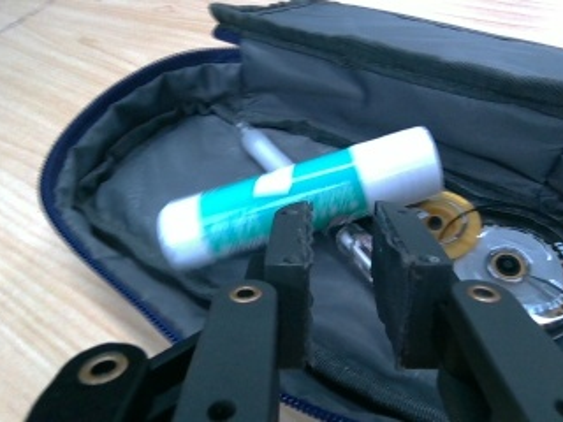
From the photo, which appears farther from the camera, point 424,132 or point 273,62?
point 273,62

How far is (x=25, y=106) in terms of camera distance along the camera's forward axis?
269 millimetres

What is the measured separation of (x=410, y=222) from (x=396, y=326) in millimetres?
24

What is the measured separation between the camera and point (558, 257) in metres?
0.127

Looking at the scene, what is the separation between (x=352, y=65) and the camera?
0.159m

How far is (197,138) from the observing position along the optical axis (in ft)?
0.653

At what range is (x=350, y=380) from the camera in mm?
117

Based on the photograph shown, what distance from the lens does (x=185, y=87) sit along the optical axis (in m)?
0.200

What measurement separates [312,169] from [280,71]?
0.074 metres

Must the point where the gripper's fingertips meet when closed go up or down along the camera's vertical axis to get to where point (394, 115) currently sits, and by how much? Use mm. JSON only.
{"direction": "up", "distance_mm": 47}

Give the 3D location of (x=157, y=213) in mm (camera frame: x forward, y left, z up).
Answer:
(168, 53, -1)

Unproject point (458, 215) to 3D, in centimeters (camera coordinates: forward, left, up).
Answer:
(13.8, -6.6, -0.2)

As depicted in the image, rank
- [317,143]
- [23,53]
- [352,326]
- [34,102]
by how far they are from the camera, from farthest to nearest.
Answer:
[23,53] → [34,102] → [317,143] → [352,326]

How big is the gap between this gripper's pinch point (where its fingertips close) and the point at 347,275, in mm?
27

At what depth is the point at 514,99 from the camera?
0.407ft

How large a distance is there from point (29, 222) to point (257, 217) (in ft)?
0.460

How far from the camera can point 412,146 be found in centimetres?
13.0

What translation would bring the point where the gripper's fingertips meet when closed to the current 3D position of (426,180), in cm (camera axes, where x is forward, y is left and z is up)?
(1.9, -3.3, 1.7)

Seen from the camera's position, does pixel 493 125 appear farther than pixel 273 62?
No

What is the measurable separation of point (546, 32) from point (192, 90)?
20.3 cm

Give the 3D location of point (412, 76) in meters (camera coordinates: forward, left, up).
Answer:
(0.144, -0.051, 0.052)

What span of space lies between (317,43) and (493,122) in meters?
0.080

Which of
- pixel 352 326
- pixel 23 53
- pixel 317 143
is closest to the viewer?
pixel 352 326

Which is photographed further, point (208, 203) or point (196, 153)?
point (196, 153)

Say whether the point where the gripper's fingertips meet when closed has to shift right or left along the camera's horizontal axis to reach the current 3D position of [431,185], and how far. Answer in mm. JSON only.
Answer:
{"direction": "right", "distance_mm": 36}

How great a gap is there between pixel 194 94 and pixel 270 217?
0.105 m

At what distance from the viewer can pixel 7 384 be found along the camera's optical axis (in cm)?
15.6
